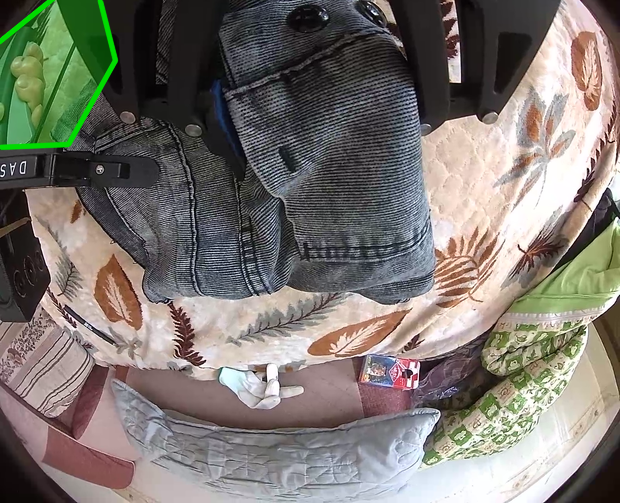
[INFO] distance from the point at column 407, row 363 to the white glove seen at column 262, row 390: 28.0 cm
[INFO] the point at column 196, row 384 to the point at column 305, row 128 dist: 55.7 cm
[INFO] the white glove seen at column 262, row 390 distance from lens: 38.0 cm
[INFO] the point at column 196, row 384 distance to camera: 41.2 cm
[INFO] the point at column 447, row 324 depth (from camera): 31.8 cm
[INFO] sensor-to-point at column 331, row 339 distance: 33.4 cm
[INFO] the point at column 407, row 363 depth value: 38.2 cm
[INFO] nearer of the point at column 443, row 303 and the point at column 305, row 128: the point at column 305, row 128
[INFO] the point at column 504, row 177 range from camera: 17.3 cm
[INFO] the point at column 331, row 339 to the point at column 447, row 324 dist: 18.9 cm
